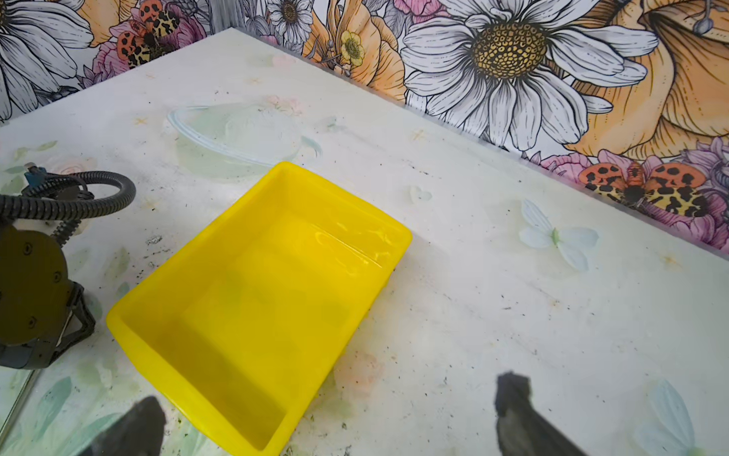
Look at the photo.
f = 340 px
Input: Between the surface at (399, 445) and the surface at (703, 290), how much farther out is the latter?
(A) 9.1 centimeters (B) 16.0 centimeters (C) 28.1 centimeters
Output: (B)
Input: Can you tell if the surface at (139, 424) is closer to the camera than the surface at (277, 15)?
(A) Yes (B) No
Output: (A)
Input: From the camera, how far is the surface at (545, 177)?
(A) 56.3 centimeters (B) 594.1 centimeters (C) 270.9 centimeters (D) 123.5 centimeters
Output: (A)
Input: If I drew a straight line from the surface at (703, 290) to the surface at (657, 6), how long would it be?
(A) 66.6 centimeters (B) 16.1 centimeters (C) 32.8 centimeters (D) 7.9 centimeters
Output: (C)
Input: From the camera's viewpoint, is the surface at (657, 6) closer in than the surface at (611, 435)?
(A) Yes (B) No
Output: (B)
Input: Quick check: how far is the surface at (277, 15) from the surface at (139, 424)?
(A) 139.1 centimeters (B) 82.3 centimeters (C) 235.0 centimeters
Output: (B)
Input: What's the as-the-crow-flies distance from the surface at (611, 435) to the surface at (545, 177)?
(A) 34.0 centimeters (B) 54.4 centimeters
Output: (A)
